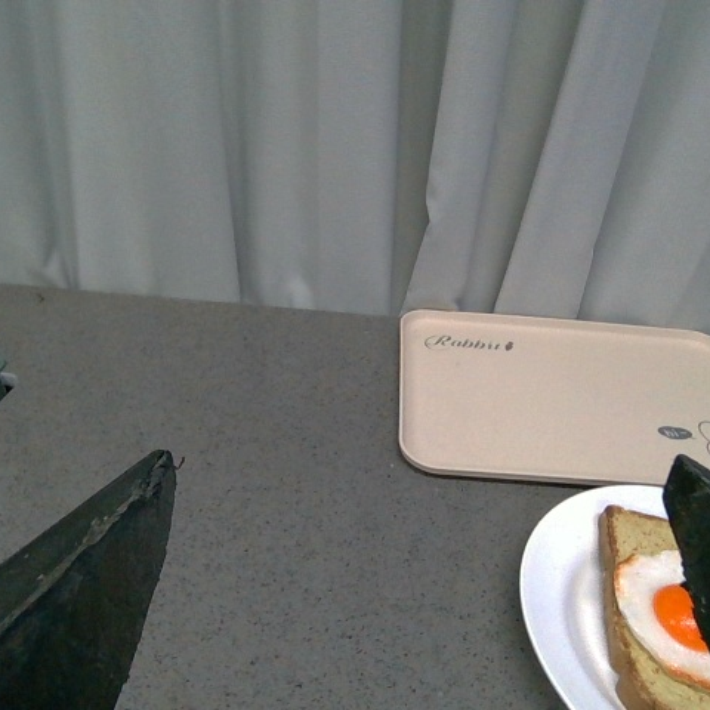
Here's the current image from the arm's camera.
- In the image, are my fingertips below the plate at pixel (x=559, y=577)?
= no
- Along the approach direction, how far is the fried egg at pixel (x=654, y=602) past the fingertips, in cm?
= 15.9
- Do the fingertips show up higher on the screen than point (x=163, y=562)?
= yes
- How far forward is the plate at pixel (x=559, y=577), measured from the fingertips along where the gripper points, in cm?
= 18.6
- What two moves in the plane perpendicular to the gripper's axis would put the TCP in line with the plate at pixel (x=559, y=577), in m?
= right: 0.123 and down: 0.245
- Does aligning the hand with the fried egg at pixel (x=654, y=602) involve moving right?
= yes
